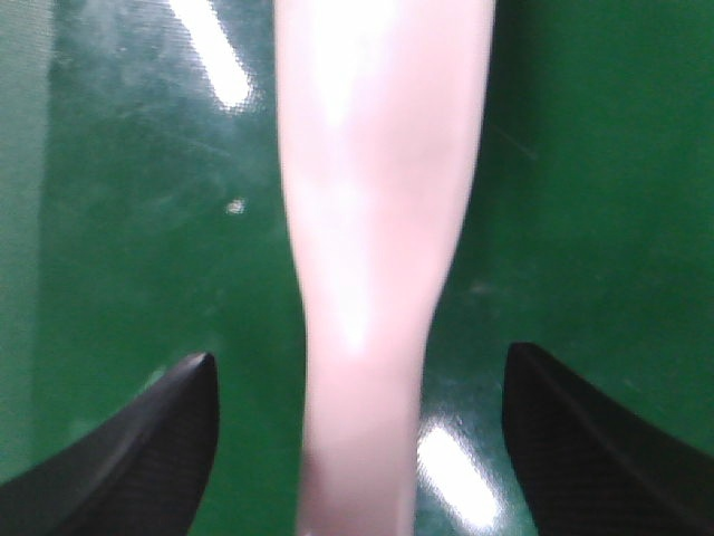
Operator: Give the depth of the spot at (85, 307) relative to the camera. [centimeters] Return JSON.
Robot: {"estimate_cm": 17.7}
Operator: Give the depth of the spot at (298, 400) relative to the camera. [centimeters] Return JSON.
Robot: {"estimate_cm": 18.5}
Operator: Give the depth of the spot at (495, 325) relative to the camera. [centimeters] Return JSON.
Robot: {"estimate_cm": 17.5}
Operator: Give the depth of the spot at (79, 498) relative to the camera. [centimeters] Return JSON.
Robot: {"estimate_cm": 6.6}
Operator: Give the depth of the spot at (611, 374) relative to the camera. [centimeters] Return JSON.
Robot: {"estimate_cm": 17.9}
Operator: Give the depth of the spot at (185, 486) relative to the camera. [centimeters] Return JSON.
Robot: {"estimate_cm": 9.7}
